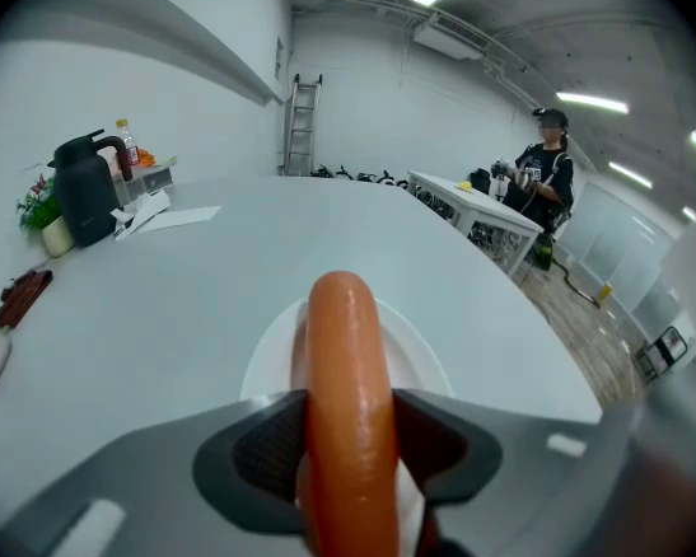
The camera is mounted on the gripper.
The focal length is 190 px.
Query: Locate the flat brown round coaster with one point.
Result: I don't see any flat brown round coaster in this image.
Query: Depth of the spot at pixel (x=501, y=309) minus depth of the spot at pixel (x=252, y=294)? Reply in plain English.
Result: 3.5 centimeters behind.
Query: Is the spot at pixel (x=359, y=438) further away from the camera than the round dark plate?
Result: I don't see a round dark plate.
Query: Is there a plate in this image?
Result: yes
